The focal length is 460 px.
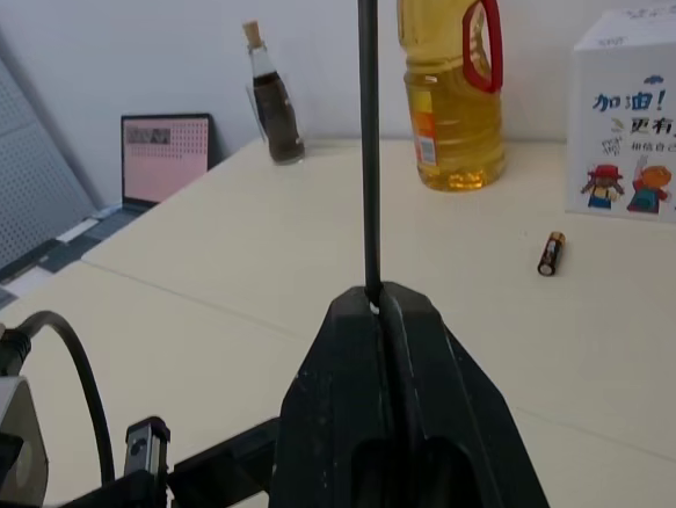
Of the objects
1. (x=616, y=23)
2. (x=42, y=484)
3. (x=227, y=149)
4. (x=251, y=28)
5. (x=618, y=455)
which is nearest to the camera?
(x=42, y=484)

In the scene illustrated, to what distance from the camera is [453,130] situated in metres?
0.49

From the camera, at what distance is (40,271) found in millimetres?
989

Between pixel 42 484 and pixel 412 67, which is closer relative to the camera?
pixel 42 484

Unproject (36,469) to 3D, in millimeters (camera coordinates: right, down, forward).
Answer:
(-85, 61, 125)

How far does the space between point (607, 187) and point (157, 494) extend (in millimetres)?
431

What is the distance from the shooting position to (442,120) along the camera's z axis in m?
0.49

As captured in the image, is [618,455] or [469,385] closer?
[469,385]

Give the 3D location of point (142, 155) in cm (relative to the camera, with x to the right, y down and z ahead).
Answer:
(-46.9, -23.4, 108.0)

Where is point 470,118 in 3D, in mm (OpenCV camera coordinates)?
(140, -143, 488)

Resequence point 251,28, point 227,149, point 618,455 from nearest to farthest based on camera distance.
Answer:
point 618,455 < point 251,28 < point 227,149

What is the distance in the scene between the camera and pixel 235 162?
80.0 cm

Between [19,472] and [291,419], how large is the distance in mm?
100

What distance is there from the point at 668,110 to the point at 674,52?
0.04m

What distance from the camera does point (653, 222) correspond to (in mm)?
412

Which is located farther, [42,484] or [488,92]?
[488,92]

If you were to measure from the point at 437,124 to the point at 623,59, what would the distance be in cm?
17.9

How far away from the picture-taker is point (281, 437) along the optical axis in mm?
61

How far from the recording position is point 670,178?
0.39 m

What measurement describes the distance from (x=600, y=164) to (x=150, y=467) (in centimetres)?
42.3

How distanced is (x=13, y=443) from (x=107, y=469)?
14.3cm

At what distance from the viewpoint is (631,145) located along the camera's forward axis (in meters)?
0.39

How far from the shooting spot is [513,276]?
15.57 inches
